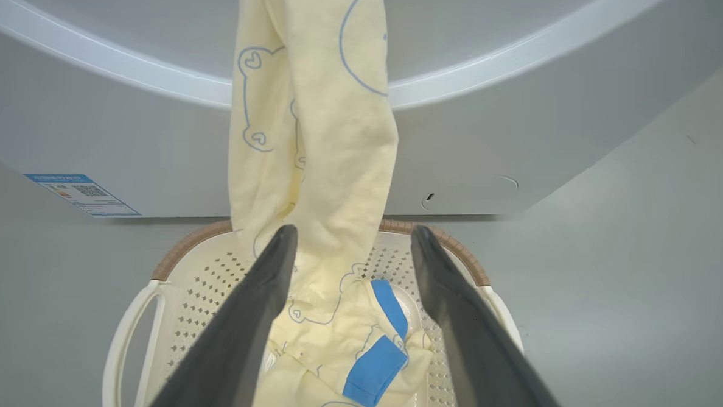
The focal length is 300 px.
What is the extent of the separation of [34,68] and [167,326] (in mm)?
215

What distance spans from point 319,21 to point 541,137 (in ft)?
0.771

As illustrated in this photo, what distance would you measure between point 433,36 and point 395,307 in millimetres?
278

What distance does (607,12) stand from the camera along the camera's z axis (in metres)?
0.176

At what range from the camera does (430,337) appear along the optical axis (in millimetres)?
340

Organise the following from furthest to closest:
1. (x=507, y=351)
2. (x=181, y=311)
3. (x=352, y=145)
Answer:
(x=181, y=311) > (x=352, y=145) > (x=507, y=351)

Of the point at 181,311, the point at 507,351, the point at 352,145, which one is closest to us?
the point at 507,351

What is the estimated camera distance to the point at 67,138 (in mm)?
229

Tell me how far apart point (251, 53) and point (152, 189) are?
0.760 feet

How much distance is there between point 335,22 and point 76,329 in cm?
44.2

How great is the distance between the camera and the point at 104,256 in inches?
14.46

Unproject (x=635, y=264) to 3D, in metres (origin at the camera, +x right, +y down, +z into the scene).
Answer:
(0.420, 0.093, 0.456)

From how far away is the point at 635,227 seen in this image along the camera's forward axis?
48.8 centimetres

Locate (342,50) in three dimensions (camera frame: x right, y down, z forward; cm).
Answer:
(-1.0, -8.4, 16.2)

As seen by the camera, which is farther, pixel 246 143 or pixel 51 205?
pixel 51 205

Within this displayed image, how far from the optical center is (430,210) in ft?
1.416

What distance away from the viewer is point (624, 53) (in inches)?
7.74

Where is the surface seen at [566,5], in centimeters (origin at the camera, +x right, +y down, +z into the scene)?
(12.9, -12.5, 18.0)

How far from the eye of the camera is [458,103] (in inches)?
9.10

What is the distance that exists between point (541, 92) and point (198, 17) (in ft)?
0.807

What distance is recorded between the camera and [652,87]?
0.749 ft

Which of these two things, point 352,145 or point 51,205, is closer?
point 352,145

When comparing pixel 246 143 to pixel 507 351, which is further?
pixel 246 143
